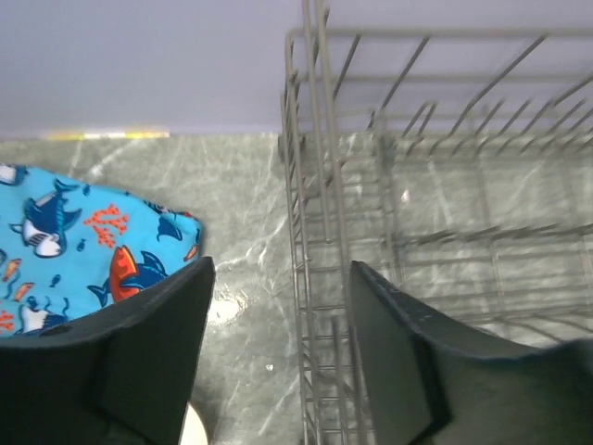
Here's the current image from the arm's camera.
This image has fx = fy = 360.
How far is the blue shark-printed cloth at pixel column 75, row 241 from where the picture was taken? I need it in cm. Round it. 36 cm
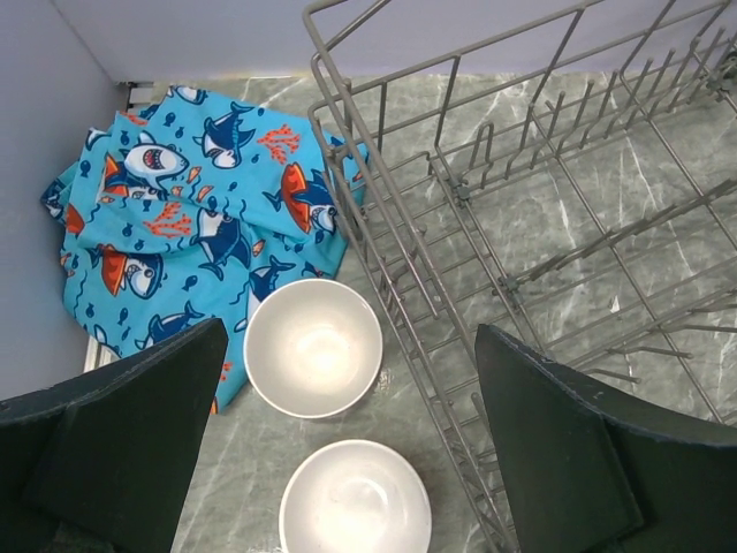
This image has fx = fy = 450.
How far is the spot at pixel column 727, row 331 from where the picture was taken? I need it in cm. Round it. 43 cm
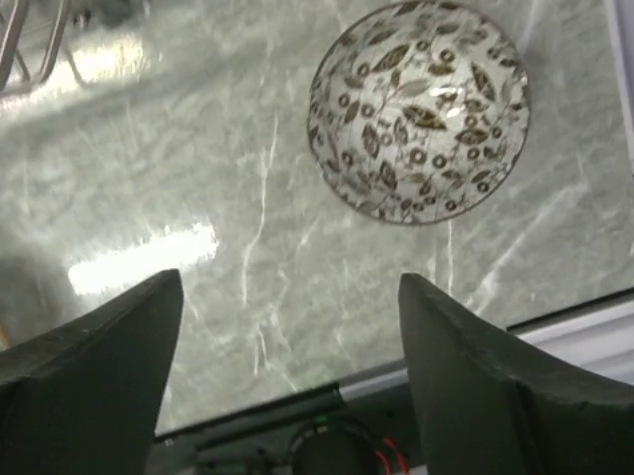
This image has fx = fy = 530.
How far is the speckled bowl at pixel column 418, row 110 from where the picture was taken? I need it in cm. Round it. 32 cm
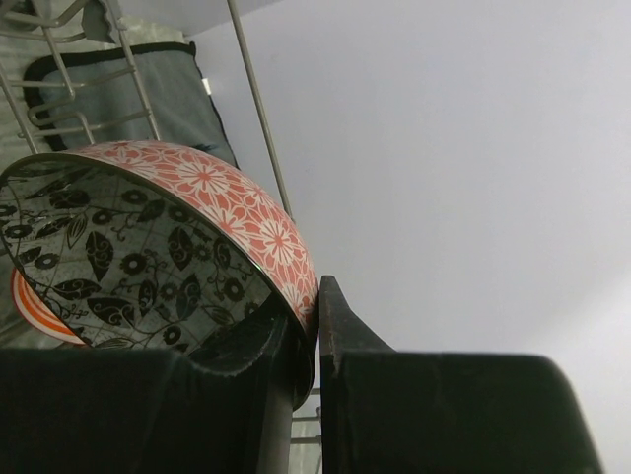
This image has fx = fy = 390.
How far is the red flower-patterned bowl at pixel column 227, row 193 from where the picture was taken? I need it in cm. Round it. 11 cm
